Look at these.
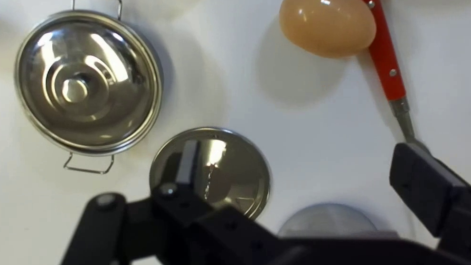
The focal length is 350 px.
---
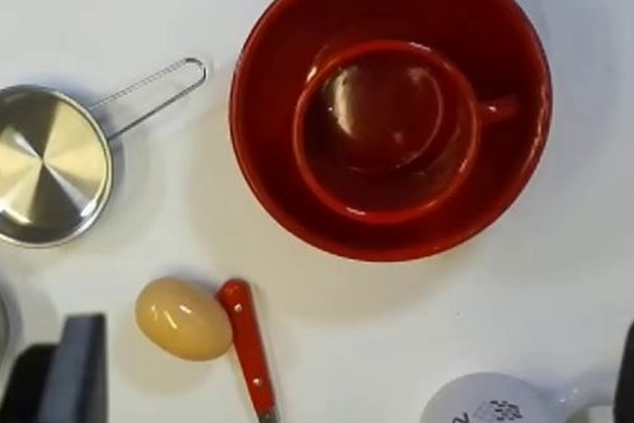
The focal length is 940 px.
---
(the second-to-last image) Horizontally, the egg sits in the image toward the right.
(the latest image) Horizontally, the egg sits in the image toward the left.
